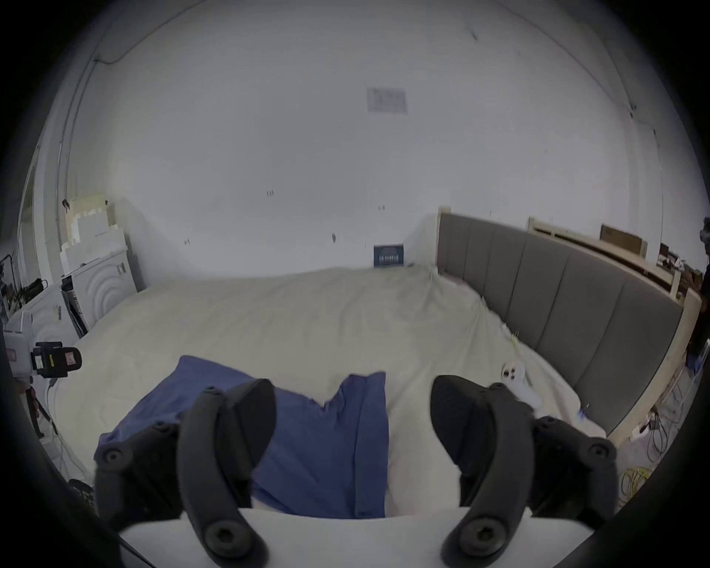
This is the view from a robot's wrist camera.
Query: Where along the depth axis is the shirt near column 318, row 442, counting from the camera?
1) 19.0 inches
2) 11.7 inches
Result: 2
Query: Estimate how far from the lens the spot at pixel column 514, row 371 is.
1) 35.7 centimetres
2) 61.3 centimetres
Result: 1
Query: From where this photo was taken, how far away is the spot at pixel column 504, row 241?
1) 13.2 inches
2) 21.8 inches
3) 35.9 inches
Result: 2
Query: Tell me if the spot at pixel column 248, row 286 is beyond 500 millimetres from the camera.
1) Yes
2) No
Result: 1
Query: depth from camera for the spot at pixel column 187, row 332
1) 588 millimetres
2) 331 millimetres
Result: 1
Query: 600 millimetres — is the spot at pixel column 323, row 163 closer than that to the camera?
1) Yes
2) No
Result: 2
